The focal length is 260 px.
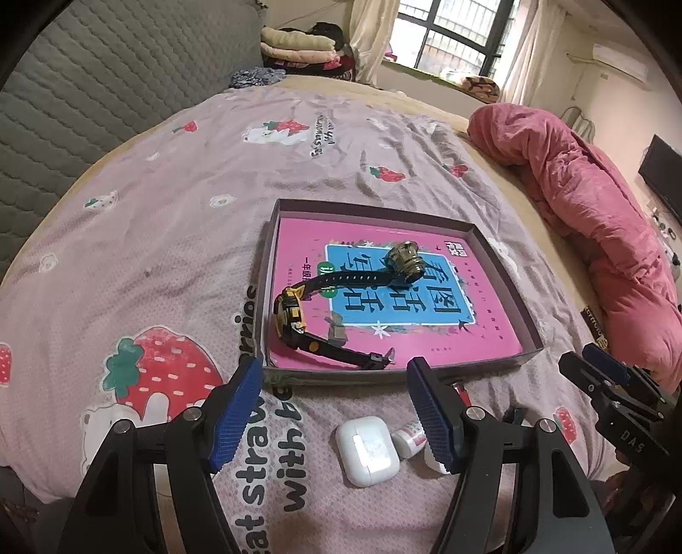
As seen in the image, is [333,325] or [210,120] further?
[210,120]

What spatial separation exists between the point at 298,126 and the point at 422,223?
0.410 metres

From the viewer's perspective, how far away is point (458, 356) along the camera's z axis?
24.2cm

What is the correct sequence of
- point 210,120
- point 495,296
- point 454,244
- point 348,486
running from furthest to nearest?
point 210,120 → point 454,244 → point 495,296 → point 348,486

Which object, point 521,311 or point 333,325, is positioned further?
point 521,311

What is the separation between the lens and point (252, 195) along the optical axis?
348mm

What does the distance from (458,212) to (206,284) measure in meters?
0.428

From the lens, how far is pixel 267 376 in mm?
183

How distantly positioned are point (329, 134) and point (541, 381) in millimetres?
614

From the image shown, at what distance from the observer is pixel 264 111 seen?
57.6 cm

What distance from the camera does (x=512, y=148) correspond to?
2.141ft

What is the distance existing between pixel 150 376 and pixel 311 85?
1.409 meters

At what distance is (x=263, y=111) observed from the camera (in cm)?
57.8

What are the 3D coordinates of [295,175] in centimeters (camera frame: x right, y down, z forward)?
(-6.8, -19.3, 40.1)

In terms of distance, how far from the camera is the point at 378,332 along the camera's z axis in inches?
9.68

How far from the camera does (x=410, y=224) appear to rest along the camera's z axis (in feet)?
1.183

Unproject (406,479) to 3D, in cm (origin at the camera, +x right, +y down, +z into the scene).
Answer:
(5.8, 15.4, 17.1)

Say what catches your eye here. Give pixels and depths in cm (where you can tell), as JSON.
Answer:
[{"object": "strawberry sheet", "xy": [179, 238], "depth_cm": 27.0}, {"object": "pink quilt", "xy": [597, 222]}]
